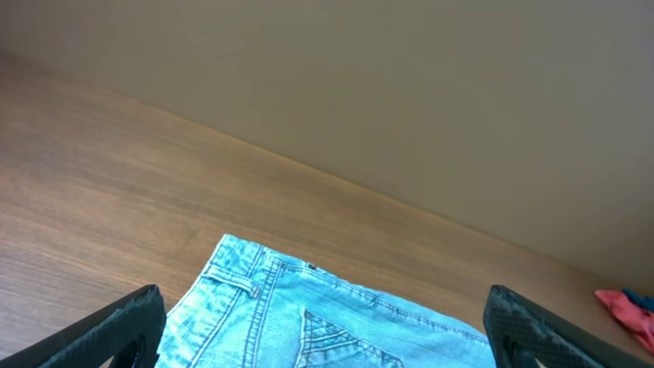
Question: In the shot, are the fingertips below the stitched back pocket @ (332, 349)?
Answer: No.

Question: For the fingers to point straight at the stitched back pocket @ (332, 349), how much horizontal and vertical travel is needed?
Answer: 0.5 cm right and 19.0 cm down to line up with the stitched back pocket @ (332, 349).

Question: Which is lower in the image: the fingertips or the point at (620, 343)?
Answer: In the image, the point at (620, 343) appears lower than the fingertips.

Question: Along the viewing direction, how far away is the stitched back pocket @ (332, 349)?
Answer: 29.6 cm.

